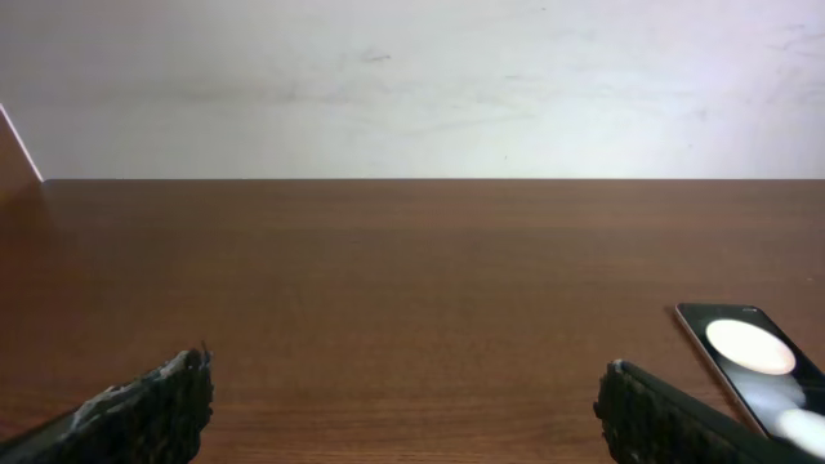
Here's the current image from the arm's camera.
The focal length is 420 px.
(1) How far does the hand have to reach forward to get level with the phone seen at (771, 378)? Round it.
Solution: Still 6 in.
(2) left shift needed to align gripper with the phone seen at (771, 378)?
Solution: No
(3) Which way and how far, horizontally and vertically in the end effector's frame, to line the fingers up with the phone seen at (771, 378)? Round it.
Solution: You'd move 10 in right and 6 in down.
